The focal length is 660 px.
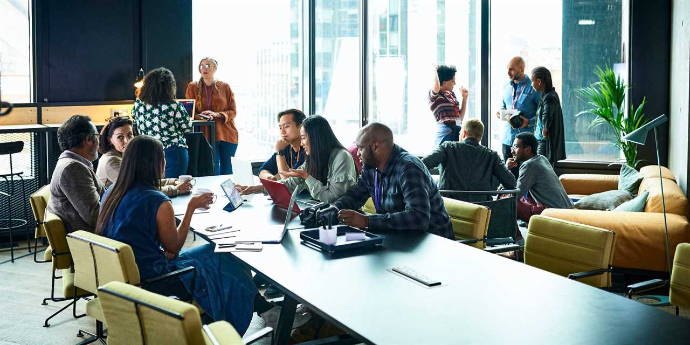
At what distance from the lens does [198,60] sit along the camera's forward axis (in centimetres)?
823

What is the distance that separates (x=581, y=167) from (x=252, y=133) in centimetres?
425

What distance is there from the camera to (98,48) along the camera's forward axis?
24.4ft

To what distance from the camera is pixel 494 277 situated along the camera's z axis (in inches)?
99.4

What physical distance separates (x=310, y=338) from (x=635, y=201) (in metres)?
3.03

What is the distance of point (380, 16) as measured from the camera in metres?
9.09

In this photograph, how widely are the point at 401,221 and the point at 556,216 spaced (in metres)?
2.06

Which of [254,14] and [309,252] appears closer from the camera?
[309,252]

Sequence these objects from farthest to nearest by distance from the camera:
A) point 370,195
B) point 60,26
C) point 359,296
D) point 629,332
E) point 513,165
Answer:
1. point 60,26
2. point 513,165
3. point 370,195
4. point 359,296
5. point 629,332

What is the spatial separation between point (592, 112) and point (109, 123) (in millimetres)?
5813

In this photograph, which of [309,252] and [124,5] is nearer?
[309,252]

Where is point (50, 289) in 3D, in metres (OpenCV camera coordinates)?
(-2.21, 0.88, 4.93)

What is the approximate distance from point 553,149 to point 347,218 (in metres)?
4.47

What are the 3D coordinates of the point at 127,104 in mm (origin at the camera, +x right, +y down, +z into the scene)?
(-2495, -776, 7516)

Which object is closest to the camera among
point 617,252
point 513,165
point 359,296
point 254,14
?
point 359,296

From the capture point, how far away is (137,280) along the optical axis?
2861 mm

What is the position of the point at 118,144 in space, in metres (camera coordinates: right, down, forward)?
(-1.55, -0.19, 4.50)

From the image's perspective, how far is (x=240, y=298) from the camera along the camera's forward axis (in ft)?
10.7

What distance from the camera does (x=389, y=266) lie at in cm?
269

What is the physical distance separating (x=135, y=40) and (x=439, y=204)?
17.5 feet

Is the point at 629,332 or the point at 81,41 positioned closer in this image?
the point at 629,332

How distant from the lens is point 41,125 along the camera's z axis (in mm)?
6648

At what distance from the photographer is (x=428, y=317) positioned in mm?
2082
